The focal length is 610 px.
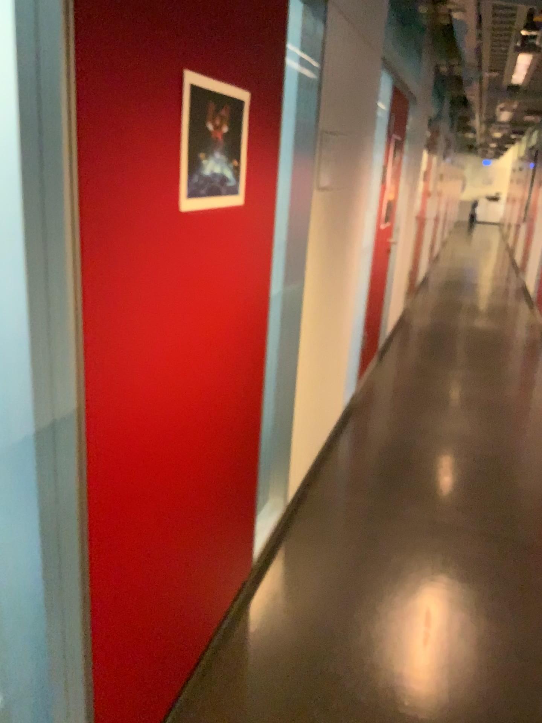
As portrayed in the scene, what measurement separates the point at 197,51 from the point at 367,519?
2.23 meters

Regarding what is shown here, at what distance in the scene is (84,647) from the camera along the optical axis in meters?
1.26

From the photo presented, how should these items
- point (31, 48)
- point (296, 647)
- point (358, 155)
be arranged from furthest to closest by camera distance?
point (358, 155) > point (296, 647) > point (31, 48)

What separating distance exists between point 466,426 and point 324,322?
168 cm

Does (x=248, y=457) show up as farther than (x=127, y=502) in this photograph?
Yes

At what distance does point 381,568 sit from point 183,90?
2.03 meters

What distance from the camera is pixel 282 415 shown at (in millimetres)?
2756

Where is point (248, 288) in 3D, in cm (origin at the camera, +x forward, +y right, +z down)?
(186, -7, -20)

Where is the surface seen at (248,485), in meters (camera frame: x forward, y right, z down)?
(2.18, -0.08, 0.47)

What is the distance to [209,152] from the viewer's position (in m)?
1.47

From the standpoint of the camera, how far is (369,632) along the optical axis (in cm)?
218

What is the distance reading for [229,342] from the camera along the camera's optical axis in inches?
70.0

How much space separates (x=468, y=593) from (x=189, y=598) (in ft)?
4.00

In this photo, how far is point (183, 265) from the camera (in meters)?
1.41

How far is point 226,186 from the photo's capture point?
157 centimetres

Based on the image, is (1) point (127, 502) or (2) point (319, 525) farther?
(2) point (319, 525)

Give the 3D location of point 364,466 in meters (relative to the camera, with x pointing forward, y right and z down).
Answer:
(3.45, 0.53, 0.63)

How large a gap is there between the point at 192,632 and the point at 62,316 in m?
1.23

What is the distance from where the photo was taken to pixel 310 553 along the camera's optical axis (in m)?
2.62

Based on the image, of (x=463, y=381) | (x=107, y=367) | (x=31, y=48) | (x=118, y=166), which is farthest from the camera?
(x=463, y=381)

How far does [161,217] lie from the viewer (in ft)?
4.13

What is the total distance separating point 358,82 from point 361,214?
700mm

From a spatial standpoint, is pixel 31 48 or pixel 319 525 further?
pixel 319 525
